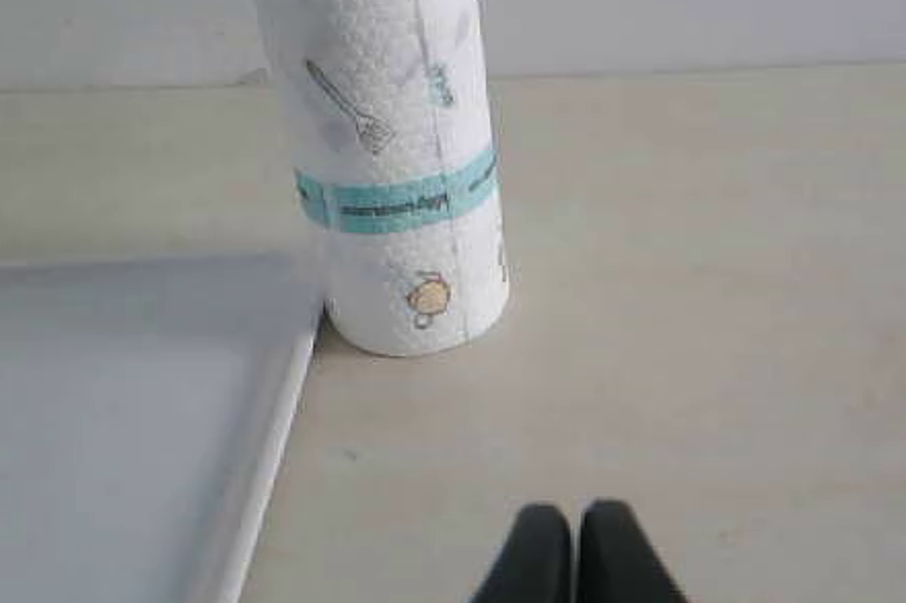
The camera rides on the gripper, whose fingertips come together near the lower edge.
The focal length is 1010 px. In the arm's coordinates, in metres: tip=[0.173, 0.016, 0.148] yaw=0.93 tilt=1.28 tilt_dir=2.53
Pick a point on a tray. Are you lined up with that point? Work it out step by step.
Tray: at (73, 513)
Going straight down, the gripper lands: below the picture
Offset right in the picture ≈ -0.188 m
Offset up in the picture ≈ 0.165 m
Picture right, in the arm's axes = (cos(yaw), sin(yaw)) = (cos(0.93), sin(0.93)) = (0.598, 0.802)
Picture up, in the arm's axes = (-sin(yaw), cos(yaw)) = (-0.802, 0.598)
Move = offset right × picture right + offset up × picture up = -0.188 × (0.598, 0.802) + 0.165 × (-0.802, 0.598) = (-0.245, -0.052) m
New position = tip + move = (0.173, 0.016) + (-0.245, -0.052) = (-0.072, -0.036) m
Distance to move = √((-0.245)² + (-0.052)²) = 0.250 m
Lined up (within 0.02 m)? 0.250 ≥ 0.02, so no
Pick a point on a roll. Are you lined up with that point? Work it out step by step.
Roll: at (386, 101)
Going straight down, the gripper lands: below the picture
Offset right in the picture ≈ -0.073 m
Offset up in the picture ≈ 0.257 m
Picture right, in the arm's axes = (cos(yaw), sin(yaw)) = (cos(0.93), sin(0.93)) = (0.598, 0.802)
Picture up, in the arm's axes = (-sin(yaw), cos(yaw)) = (-0.802, 0.598)
Move = offset right × picture right + offset up × picture up = -0.073 × (0.598, 0.802) + 0.257 × (-0.802, 0.598) = (-0.250, 0.095) m
New position = tip + move = (0.173, 0.016) + (-0.250, 0.095) = (-0.077, 0.111) m
Distance to move = √((-0.250)² + 0.095²) = 0.267 m
Lined up (within 0.02 m)? 0.267 ≥ 0.02, so no
